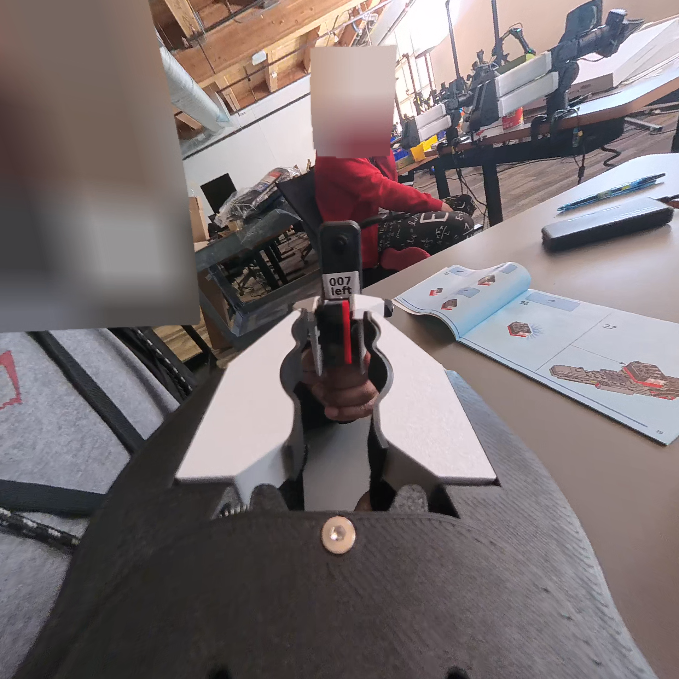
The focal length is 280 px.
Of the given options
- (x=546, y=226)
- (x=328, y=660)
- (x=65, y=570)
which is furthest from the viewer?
(x=546, y=226)

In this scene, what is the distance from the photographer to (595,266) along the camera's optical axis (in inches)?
14.33

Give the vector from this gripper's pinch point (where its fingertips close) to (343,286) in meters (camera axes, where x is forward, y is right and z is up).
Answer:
(0.161, 0.006, 0.044)

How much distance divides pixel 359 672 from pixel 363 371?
0.672ft

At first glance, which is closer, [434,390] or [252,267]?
[434,390]

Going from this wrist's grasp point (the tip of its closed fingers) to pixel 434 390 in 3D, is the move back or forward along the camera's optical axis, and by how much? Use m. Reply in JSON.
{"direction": "back", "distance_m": 0.065}

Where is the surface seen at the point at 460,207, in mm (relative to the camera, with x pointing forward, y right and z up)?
(1361, 577, 631)

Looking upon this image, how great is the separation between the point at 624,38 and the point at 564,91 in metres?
0.20

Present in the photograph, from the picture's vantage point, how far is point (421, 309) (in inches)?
17.37

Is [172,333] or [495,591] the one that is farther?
[172,333]

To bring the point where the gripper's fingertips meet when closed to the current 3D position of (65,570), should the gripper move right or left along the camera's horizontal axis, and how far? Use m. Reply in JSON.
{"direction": "left", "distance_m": 0.136}

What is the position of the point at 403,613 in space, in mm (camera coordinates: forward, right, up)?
(42, 10, -41)

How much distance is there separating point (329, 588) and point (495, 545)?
1.16 inches

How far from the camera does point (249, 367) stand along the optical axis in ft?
0.31

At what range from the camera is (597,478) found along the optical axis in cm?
19.9

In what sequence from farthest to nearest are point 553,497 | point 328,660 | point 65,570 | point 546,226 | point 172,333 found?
point 172,333
point 546,226
point 65,570
point 553,497
point 328,660

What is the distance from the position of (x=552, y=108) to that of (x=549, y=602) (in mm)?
1466

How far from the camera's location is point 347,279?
0.31 meters

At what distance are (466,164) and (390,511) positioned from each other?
193.7 centimetres

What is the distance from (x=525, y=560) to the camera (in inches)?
2.02

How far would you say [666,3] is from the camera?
8.358 ft

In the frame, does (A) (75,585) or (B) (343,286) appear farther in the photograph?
(B) (343,286)

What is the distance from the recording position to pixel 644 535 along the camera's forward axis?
16.9 cm

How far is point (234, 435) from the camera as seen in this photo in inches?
2.83

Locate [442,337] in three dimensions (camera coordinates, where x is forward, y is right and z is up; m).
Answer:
(0.381, 0.137, 0.002)

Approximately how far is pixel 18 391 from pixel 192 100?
545.9 cm

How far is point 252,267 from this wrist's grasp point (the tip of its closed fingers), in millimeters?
4228
